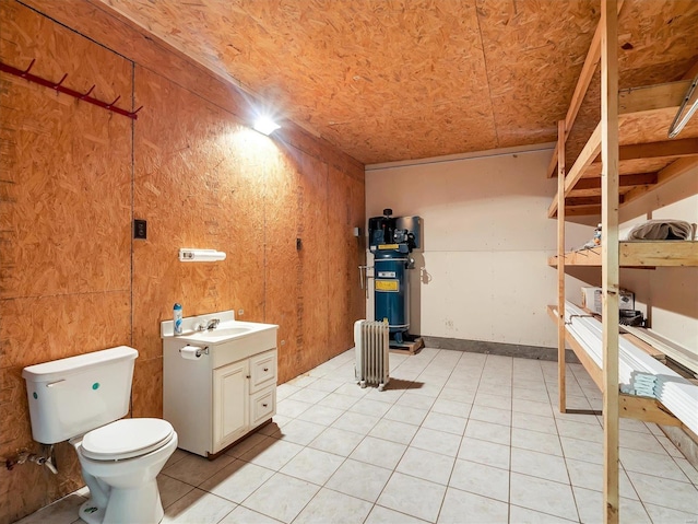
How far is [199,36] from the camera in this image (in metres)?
2.23

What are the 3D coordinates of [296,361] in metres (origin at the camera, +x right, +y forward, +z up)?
(-0.58, 3.64, -1.10)

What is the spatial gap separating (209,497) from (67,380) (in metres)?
0.95

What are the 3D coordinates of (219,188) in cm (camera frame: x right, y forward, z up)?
(-107, 271, 60)

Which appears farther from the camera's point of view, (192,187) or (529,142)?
(529,142)

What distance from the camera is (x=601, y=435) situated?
240 cm

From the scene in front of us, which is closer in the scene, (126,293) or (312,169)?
(126,293)

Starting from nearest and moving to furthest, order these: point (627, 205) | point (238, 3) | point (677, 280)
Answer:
point (238, 3)
point (677, 280)
point (627, 205)

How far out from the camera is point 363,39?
2274 millimetres

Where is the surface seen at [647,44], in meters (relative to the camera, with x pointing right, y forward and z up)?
(1.95, 2.17, 1.42)

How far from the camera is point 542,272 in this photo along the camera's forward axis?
4325mm

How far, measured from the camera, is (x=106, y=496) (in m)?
1.59

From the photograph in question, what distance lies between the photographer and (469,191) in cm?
468

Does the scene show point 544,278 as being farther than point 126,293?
Yes

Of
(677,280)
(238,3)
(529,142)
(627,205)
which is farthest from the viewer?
(529,142)

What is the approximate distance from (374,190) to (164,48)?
3445 mm

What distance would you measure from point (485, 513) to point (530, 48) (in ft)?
9.53

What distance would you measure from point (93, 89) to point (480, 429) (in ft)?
11.1

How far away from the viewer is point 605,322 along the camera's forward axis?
4.76ft

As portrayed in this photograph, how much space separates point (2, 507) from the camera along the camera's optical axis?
155 centimetres

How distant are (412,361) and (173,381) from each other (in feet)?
9.39

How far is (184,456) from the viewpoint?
2166mm

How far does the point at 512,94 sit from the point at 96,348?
373 centimetres
